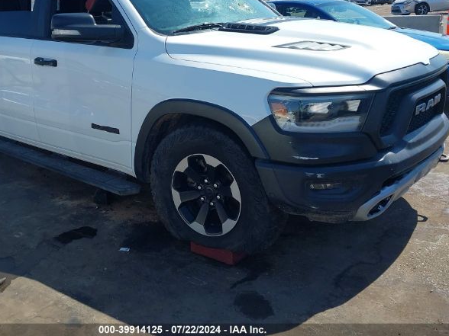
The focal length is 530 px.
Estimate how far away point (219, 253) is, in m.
3.514
